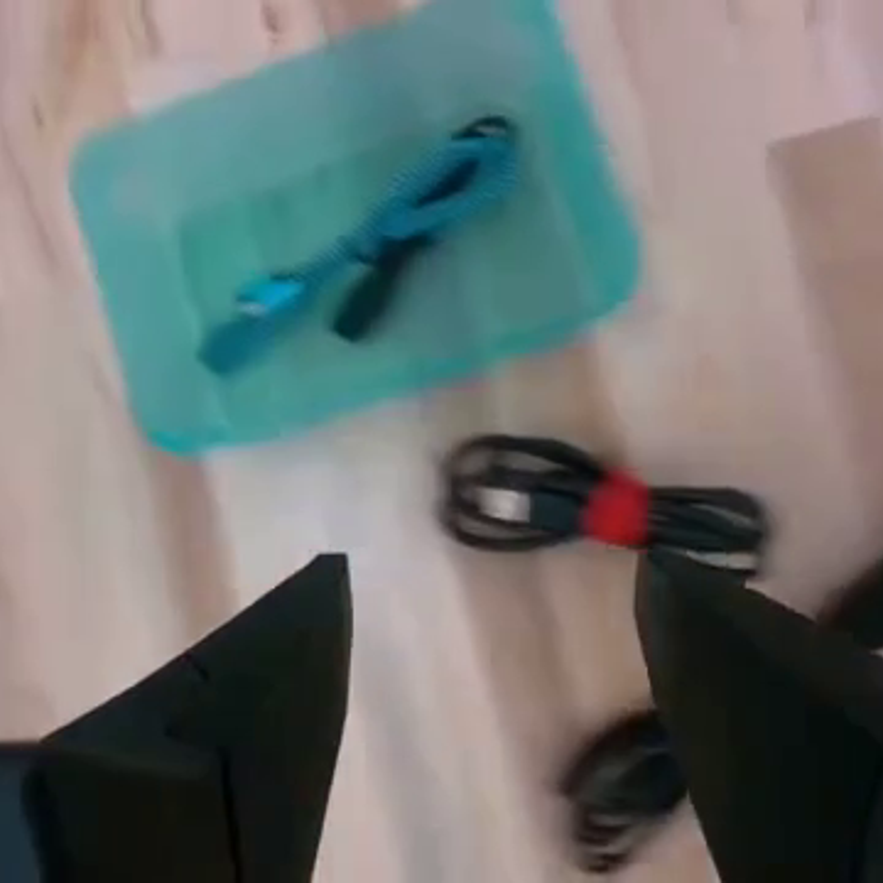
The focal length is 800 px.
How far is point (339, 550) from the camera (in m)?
0.337
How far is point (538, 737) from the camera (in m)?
0.323
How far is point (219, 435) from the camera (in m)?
0.346
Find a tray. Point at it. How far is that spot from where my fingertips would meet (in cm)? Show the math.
Where the fingertips would meet: pixel (493, 588), depth ≈ 11.0 cm
Tray: pixel (158, 403), depth ≈ 35.0 cm
Ahead = object depth − fingertip depth = 35.0 − 11.0 = 24.0 cm
Right of the fingertips ≈ -12.6 cm
Down from the fingertips ≈ -3.9 cm
Distance = √(ahead² + right² + down²) = √(24.0² + (-12.6)² + (-3.9)²) = 27.4 cm
